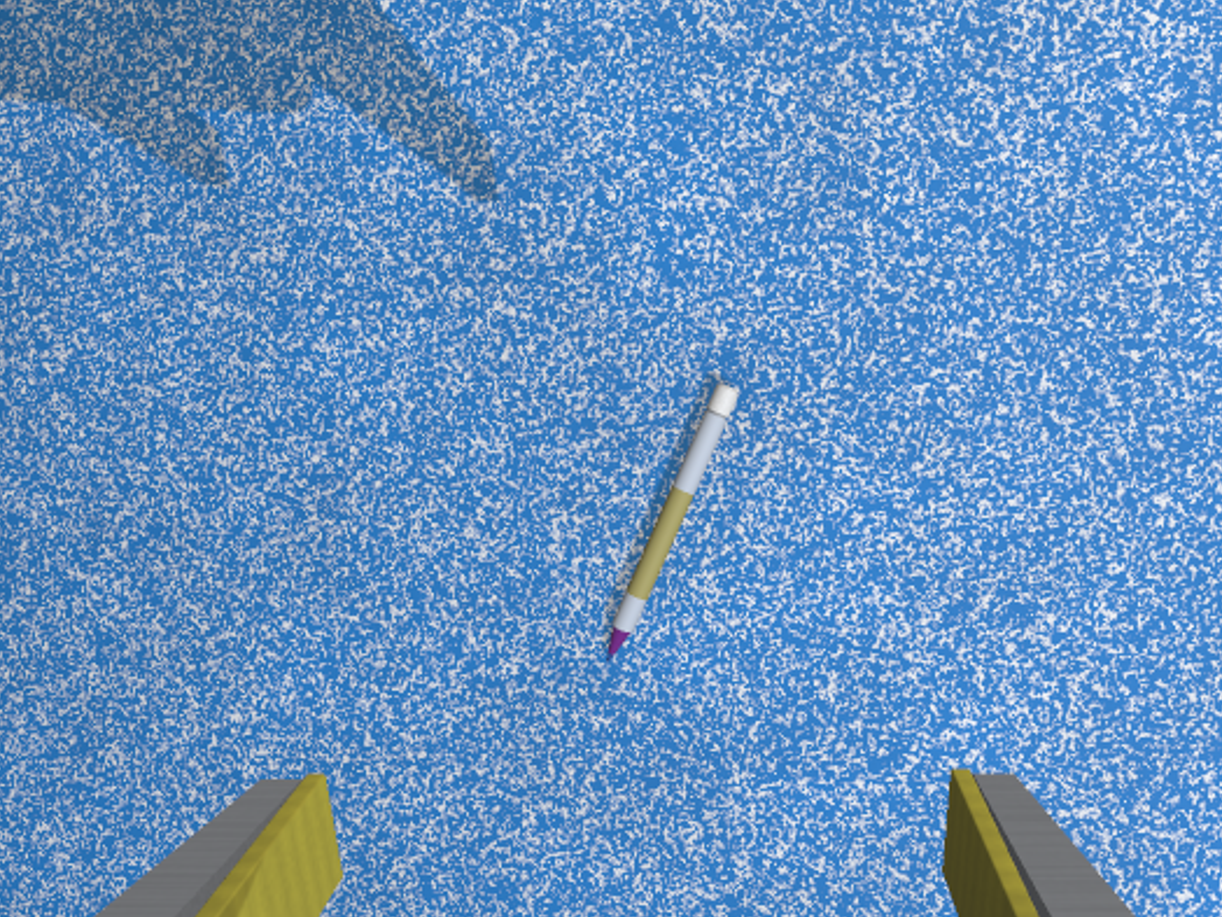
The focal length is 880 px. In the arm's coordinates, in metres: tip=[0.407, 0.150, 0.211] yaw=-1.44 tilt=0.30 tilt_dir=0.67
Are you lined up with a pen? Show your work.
Pen: at (672, 514)
Spot straight below the gripper: (784, 602)
Error right in the image ≈ -0.035 m
Error up in the image ≈ 0.029 m
Image right, in the arm's axes = (cos(yaw), sin(yaw)) = (cos(-1.44), sin(-1.44)) = (0.130, -0.991)
Image up, in the arm's axes = (-sin(yaw), cos(yaw)) = (0.991, 0.130)
Move = error right * image right + error up * image up = -0.035 * (0.130, -0.991) + 0.029 * (0.991, 0.130) = (0.024, 0.038) m
Goal = tip + move = (0.407, 0.150) + (0.024, 0.038) = (0.431, 0.188) m
Distance to move = sqrt(0.024^2 + 0.038^2) = 0.045 m
Lined up (within 0.02 m)? 0.045 >= 0.02, so no
